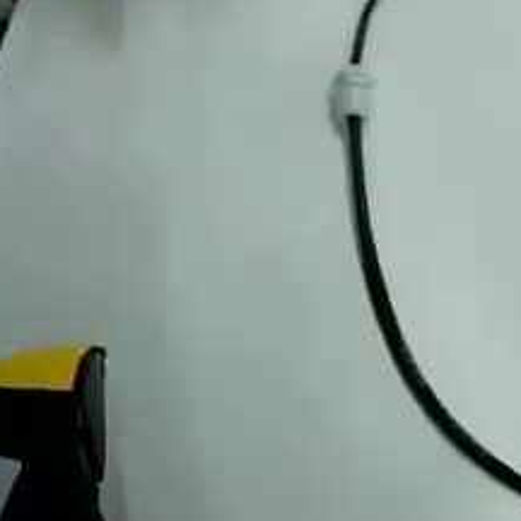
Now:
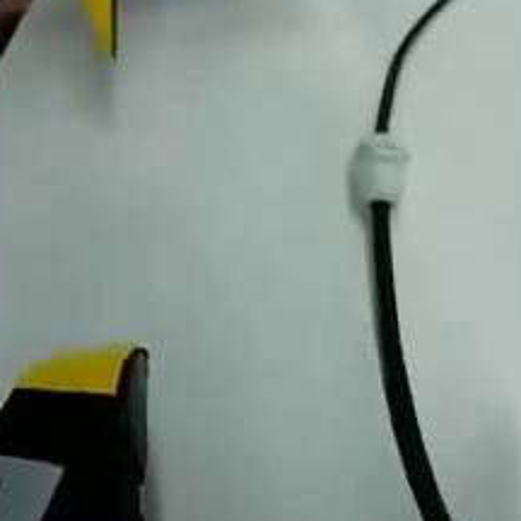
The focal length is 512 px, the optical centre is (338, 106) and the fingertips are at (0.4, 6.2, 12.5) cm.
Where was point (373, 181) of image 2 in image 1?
[348, 99]
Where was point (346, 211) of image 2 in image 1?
[326, 123]
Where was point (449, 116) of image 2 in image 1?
[412, 56]
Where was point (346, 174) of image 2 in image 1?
[325, 93]
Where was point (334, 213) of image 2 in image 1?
[317, 128]
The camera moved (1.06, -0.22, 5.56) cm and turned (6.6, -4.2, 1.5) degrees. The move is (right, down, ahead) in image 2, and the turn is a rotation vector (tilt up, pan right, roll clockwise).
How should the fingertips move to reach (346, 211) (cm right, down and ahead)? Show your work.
Same point in image 1: (326, 123)
Lens distortion: too large to triangulate
Depth by eye ≈ 21.2 cm
Right of the camera = (x - centre x) × depth / focal length = (346 - 338) × 21.2 / 512 = 0.3 cm
Down from the camera = (y - centre y) × depth / focal length = (211 - 106) × 21.2 / 512 = 4.3 cm
From the fingertips = (right, down, depth) - fingertips = (0.3, 4.3, 21.2) - (0.4, 6.2, 12.5) = (-0.1, -1.9, 8.7) cm
Between the fingers? no
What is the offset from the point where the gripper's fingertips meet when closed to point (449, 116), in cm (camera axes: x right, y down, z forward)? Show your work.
Same point in image 1: (412, 56)
Lens distortion: small
Corrected for the turn = (412, 56) rotated by (-6.6, 4.2, -1.5) degrees = (450, 112)
Shift in y = 112 - 116 = -4 px, too small to triangulate
Depth by eye ≈ 25.6 cm
Right of the camera = (x - centre x) × depth / focal length = (449 - 338) × 25.6 / 512 = 5.6 cm
Down from the camera = (y - centre y) × depth / focal length = (116 - 106) × 25.6 / 512 = 0.5 cm
From the fingertips = (right, down, depth) - fingertips = (5.6, 0.5, 25.6) - (0.4, 6.2, 12.5) = (5.2, -5.7, 13.1) cm
Between the fingers? no
